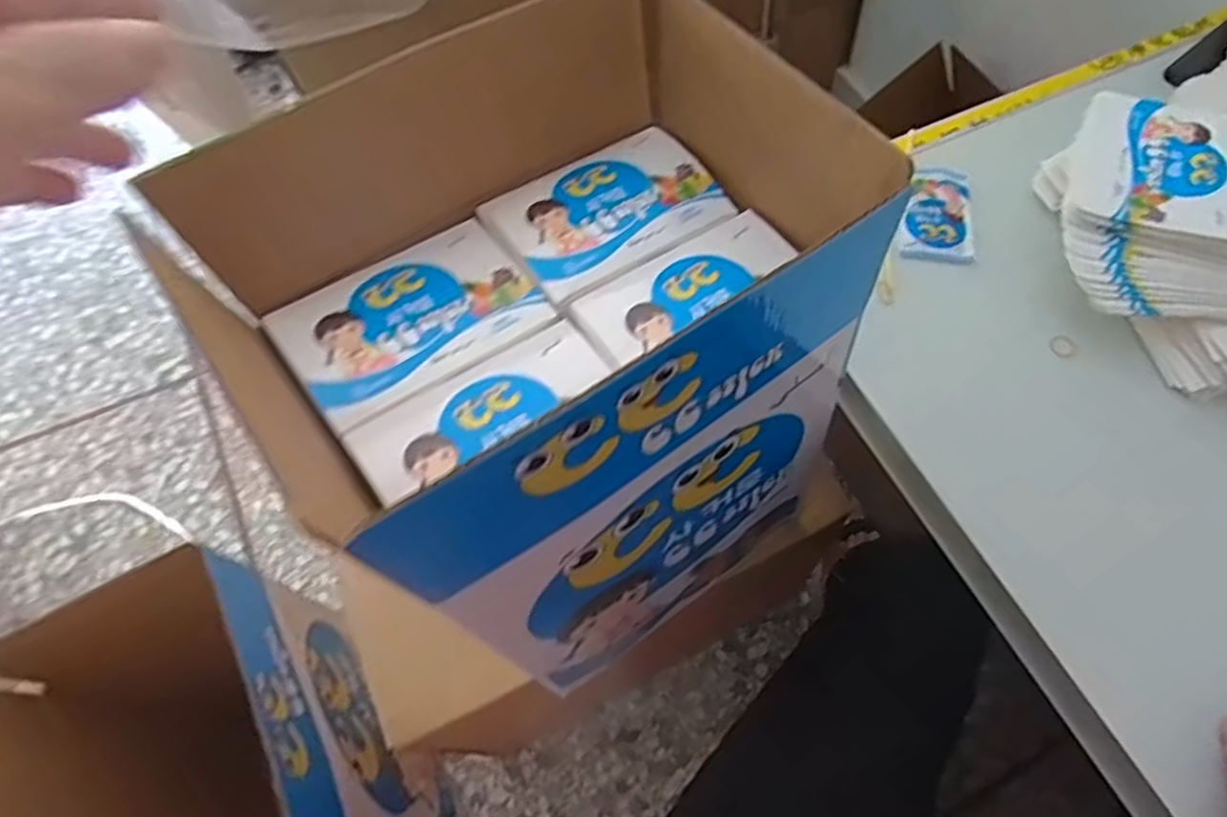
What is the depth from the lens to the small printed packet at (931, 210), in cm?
63.9
